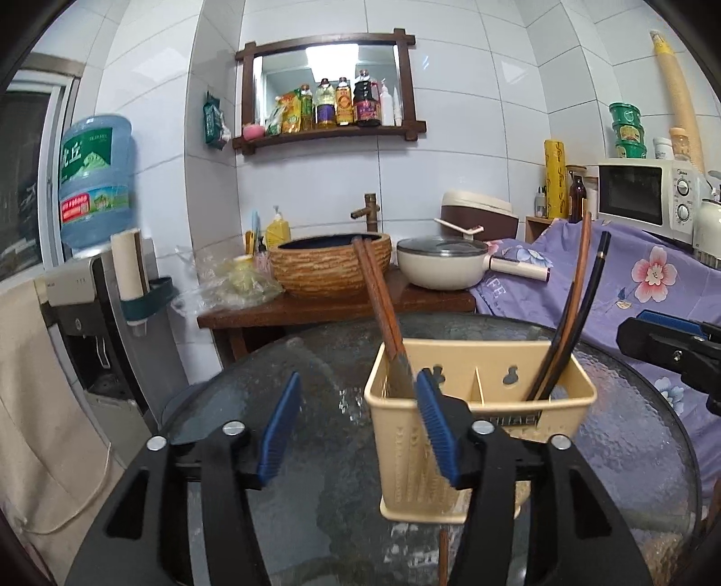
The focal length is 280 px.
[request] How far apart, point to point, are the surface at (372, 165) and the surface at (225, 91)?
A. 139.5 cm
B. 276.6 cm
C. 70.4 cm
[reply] C
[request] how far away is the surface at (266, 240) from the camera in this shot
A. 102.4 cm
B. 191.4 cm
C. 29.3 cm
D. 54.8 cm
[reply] A
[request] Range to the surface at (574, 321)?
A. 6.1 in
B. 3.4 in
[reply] A
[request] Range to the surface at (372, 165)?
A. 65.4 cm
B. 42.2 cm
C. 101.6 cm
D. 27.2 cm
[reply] C
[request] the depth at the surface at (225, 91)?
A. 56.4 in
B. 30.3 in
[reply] B
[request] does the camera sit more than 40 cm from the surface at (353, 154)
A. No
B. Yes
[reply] B
